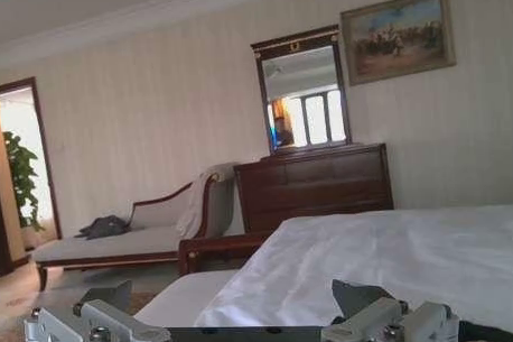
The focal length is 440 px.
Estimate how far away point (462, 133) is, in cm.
345.3
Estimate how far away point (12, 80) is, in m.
4.655
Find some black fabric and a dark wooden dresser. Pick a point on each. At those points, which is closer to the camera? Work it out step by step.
Black fabric: at (111, 225), depth ≈ 413.4 cm
Dark wooden dresser: at (345, 178), depth ≈ 331.0 cm
Comparison: 331.0 < 413.4
Closer: dark wooden dresser
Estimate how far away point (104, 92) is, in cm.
435.7
